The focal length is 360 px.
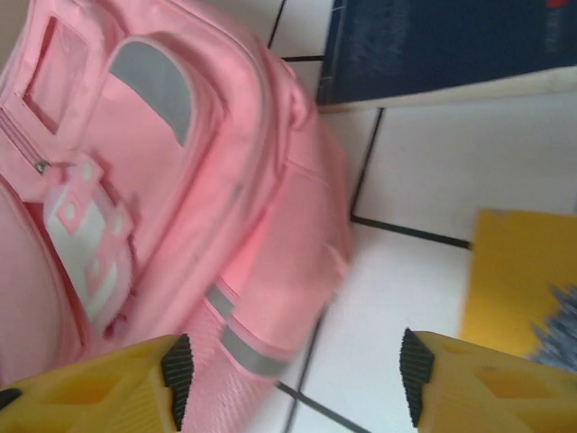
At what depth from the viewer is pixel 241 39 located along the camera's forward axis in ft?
0.605

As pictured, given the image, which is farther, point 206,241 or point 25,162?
point 25,162

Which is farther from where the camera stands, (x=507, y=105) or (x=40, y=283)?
(x=40, y=283)

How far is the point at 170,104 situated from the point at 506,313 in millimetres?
190

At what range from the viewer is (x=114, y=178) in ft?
0.741

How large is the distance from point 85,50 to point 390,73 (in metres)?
0.222

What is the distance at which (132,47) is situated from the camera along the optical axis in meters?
0.217

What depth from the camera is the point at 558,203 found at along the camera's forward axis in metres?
0.150

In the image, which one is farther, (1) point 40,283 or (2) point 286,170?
(1) point 40,283

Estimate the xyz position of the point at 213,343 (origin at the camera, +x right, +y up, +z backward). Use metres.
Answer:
(-0.039, -0.063, -0.183)

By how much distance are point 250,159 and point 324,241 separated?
54 mm

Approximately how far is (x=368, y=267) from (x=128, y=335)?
0.141m

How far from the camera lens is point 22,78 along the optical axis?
12.37 inches

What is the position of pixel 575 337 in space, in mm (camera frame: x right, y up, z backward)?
(104, -42, -127)

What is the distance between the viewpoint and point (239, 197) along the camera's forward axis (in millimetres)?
175

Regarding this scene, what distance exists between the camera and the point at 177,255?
0.624ft

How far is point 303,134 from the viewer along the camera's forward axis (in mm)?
179
